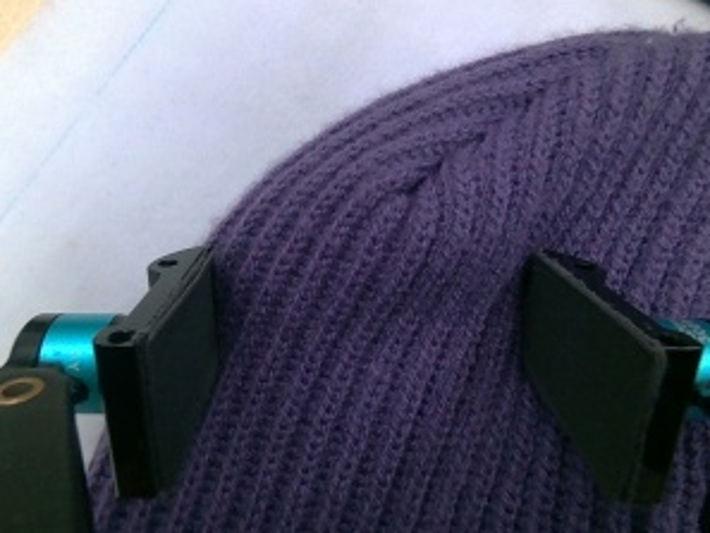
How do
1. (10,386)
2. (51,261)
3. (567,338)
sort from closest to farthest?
(10,386) < (567,338) < (51,261)

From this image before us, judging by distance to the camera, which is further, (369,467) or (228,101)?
(228,101)

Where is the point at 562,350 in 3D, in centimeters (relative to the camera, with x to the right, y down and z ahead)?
(3.3, 1.3, 8.6)

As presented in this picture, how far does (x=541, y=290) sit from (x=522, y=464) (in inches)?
1.19

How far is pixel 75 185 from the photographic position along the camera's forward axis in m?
0.11

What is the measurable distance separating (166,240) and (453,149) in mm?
63

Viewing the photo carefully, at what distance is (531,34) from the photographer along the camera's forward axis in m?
0.12

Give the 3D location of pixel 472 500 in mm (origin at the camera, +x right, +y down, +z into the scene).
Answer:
(20, 40, 91)

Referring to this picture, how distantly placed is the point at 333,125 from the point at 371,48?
0.02 meters

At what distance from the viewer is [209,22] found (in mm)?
118

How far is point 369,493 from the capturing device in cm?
9.0

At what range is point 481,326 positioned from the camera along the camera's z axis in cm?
9.6

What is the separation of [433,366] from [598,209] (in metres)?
0.04

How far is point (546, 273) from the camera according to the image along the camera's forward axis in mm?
92

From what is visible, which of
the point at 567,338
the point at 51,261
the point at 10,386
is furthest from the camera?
the point at 51,261

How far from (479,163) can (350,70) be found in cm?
4.1

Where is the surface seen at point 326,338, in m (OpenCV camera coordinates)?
(-0.005, 0.013, 0.094)

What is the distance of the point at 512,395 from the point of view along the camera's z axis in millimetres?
94

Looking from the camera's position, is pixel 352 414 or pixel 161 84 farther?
pixel 161 84

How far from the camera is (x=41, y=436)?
5.4 cm

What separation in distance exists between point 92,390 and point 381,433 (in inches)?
1.89

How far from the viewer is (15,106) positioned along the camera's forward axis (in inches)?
4.45

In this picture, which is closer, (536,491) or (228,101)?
(536,491)
